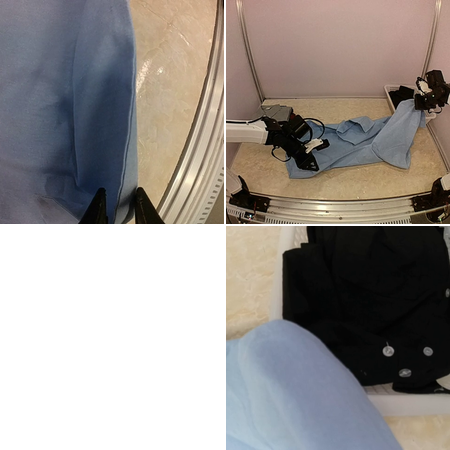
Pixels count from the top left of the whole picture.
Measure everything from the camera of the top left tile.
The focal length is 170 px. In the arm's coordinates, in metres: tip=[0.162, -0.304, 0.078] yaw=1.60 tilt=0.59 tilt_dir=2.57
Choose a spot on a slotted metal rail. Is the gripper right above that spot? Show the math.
Slotted metal rail: at (211, 140)
Spot straight below the gripper: (120, 193)
Gap right in the image: about 0.176 m
Gap up in the image: about 0.007 m
Image right, in the arm's axes = (cos(yaw), sin(yaw)) = (cos(1.60), sin(1.60)) = (-0.029, 1.000)
Image up, in the arm's axes = (-sin(yaw), cos(yaw)) = (-1.000, -0.029)
Move = gap right * image right + gap up * image up = 0.176 * (-0.029, 1.000) + 0.007 * (-1.000, -0.029) = (-0.012, 0.176) m
Target = tip + move = (0.162, -0.304) + (-0.012, 0.176) = (0.150, -0.128) m
Length of the move = sqrt((-0.012)^2 + 0.176^2) = 0.176 m
Lined up (within 0.02 m)? 0.176 >= 0.02, so no
